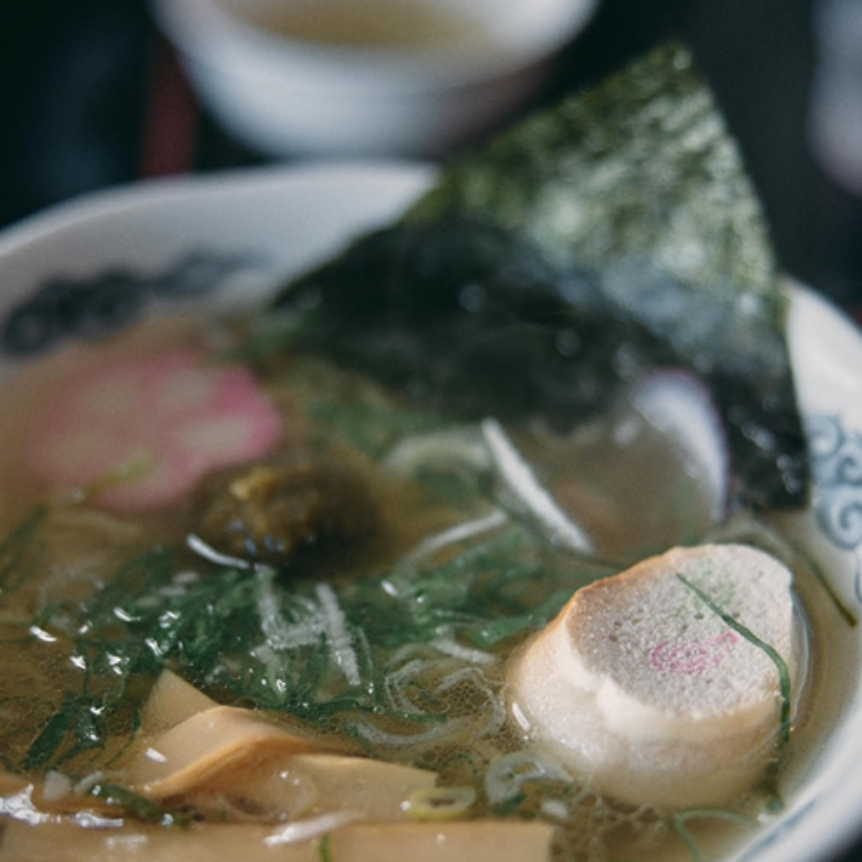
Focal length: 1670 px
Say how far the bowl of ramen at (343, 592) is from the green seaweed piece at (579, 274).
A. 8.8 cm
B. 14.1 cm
A. 8.8 cm
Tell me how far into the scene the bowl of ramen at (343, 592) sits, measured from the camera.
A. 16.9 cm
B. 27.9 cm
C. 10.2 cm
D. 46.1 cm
B. 27.9 cm
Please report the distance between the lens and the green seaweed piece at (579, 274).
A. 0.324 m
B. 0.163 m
A. 0.324 m
